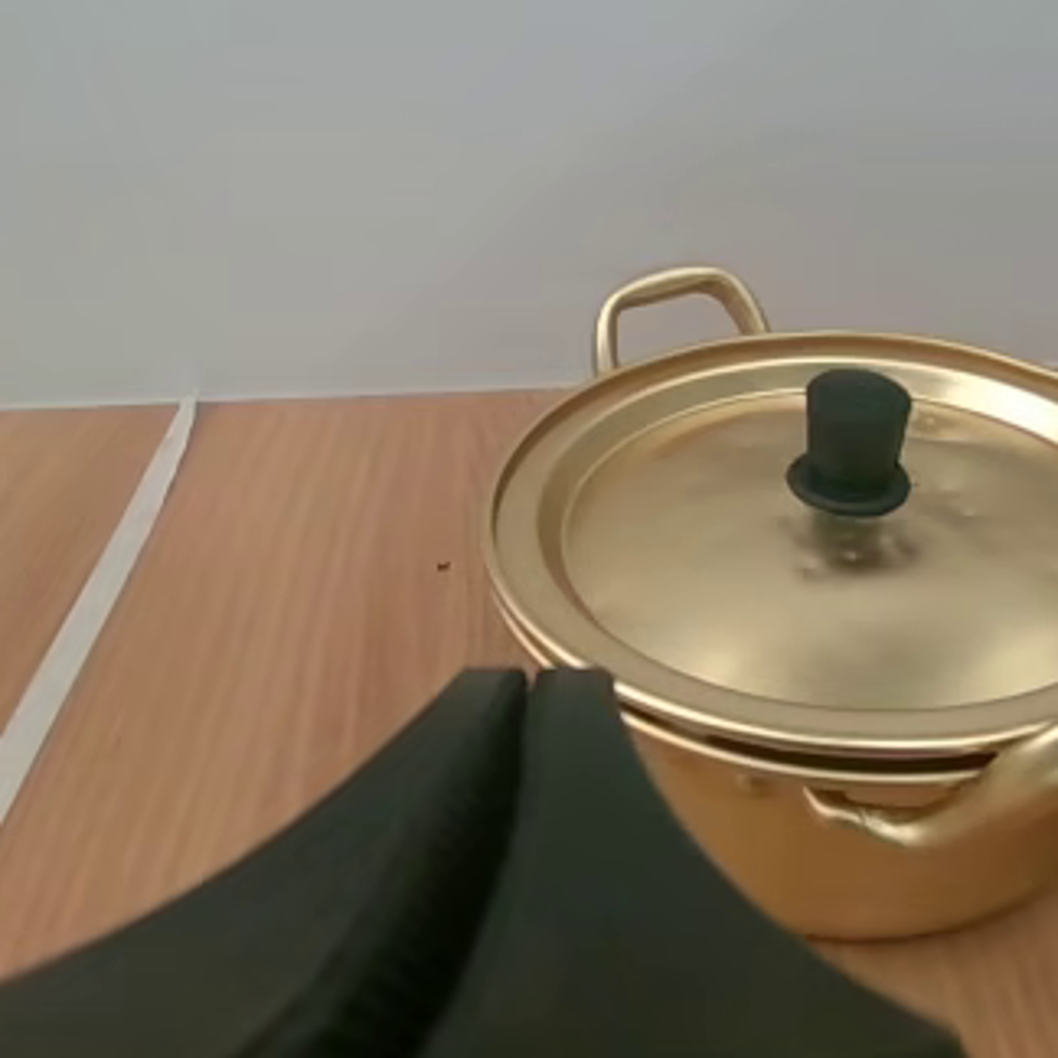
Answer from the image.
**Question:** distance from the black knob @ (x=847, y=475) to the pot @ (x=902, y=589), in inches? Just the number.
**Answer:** 1.3

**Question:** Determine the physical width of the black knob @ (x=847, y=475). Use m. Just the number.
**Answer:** 0.021

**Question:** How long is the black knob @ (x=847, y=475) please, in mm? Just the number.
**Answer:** 32

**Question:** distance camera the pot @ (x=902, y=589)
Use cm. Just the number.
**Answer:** 26.2

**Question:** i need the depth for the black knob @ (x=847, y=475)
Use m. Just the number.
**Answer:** 0.284

